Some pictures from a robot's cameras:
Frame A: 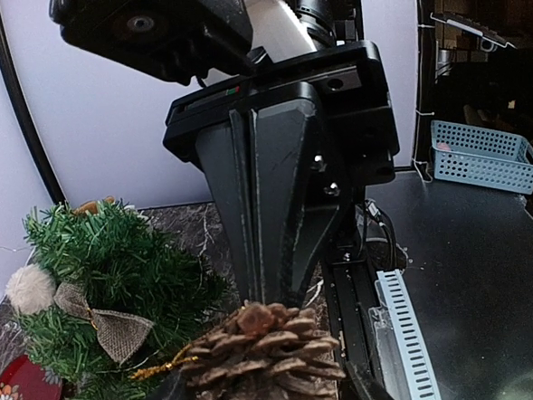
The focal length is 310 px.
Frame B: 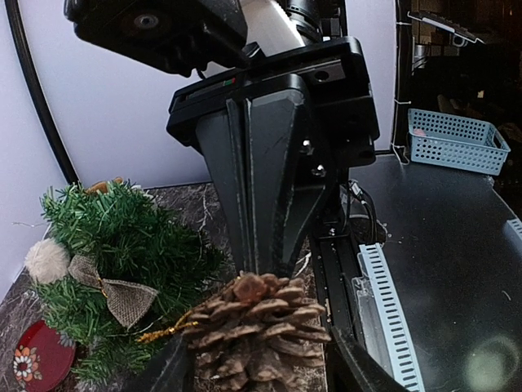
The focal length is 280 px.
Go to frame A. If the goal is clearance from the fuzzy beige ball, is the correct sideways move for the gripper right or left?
right
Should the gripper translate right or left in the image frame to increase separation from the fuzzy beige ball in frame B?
right
